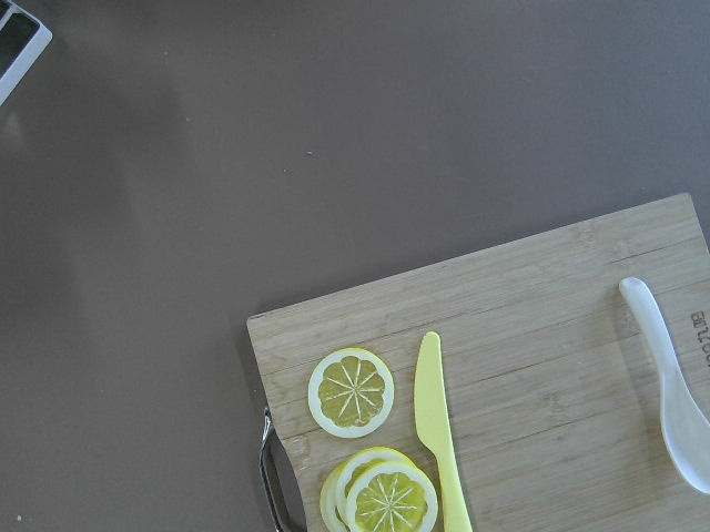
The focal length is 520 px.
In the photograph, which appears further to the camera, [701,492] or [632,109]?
[632,109]

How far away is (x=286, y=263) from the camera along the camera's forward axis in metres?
0.366

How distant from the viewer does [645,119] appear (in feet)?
1.275

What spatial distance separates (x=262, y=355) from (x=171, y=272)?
0.088 metres

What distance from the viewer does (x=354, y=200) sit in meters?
0.373

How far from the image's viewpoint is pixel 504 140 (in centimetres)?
38.2

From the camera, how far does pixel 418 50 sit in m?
0.386

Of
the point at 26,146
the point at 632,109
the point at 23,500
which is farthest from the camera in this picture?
the point at 632,109

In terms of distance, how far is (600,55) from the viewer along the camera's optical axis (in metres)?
0.392

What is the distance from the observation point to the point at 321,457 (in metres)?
0.340

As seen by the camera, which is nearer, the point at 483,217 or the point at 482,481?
the point at 482,481

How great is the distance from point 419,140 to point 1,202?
0.300 metres

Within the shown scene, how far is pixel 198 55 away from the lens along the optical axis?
377 mm

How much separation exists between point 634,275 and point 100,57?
413mm

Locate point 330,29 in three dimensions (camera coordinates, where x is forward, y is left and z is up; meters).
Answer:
(0.384, 0.019, 0.179)

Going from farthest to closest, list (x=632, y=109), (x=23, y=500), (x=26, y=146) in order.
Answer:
1. (x=632, y=109)
2. (x=26, y=146)
3. (x=23, y=500)

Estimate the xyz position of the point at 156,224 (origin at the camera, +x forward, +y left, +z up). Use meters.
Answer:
(0.364, 0.140, 0.032)

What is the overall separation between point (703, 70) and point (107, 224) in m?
0.460

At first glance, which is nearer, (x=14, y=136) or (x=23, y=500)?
(x=23, y=500)

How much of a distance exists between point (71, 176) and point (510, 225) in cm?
31.6

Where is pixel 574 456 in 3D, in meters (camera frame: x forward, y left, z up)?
(0.349, -0.148, -0.127)

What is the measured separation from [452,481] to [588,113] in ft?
0.931

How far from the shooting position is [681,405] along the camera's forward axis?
1.158 feet
